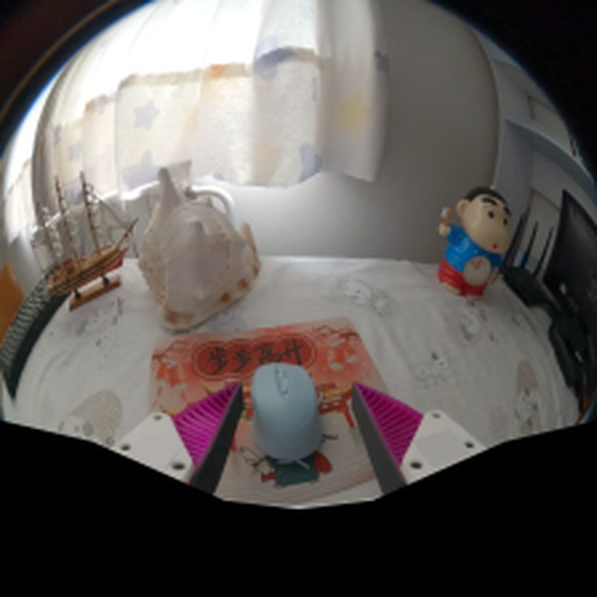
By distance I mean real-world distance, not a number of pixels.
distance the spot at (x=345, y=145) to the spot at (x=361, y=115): 9.1 cm
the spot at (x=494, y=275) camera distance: 32.5 cm
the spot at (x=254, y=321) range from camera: 30.0 cm
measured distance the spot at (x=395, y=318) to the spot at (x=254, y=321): 20.2 cm
